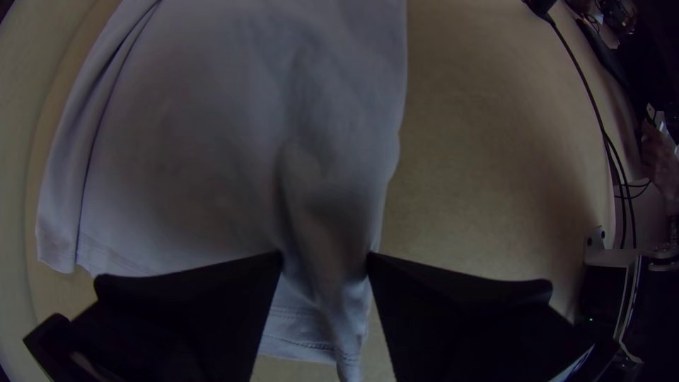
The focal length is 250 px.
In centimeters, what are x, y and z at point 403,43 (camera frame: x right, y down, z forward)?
(5.5, -10.4, 14.0)

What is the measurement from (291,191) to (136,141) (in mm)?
124

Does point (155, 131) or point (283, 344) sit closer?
point (283, 344)

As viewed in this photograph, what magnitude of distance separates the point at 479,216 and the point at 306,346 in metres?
0.120

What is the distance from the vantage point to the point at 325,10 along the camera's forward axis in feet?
0.468

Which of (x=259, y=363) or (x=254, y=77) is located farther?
(x=254, y=77)

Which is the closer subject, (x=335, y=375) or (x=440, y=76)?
(x=335, y=375)

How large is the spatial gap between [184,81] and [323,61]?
0.099 m

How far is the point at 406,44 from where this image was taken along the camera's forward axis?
140mm

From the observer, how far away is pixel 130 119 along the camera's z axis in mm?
136

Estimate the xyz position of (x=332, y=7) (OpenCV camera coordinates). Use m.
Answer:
(0.007, -0.140, 0.144)

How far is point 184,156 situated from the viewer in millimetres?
129

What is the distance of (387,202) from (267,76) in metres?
0.103

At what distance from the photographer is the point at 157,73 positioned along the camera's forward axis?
0.142m

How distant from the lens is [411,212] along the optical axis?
123mm

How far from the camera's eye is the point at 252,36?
14.1cm

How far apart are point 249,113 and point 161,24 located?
16.6 centimetres

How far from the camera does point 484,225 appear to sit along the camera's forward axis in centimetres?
12.0

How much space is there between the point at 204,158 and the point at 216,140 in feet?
0.042

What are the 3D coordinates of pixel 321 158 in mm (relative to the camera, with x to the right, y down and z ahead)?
(-1, -18, 120)

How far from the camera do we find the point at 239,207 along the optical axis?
0.121 m
